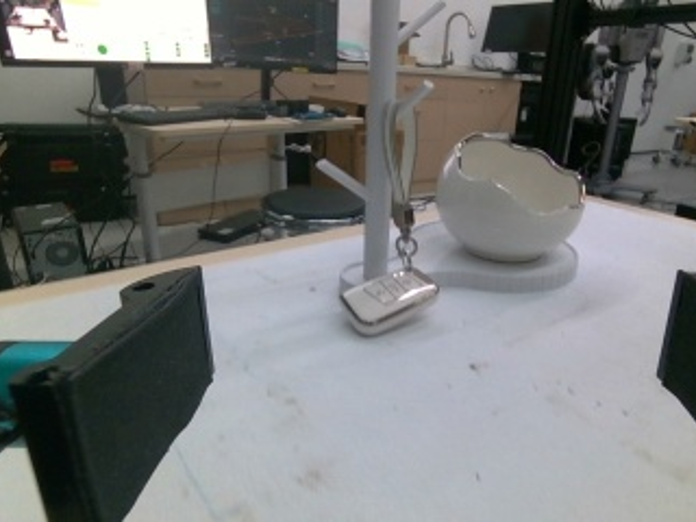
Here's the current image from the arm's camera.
The camera sees the spot at x=649, y=70 at a depth of 3.4 metres.
The real-world distance between the spot at x=616, y=79 and the spot at x=675, y=460 is approximately 3.7 metres.
The depth of the spot at x=288, y=146 is 2.3 metres.
Looking through the camera, the spot at x=616, y=79 is about 3.2 metres away.
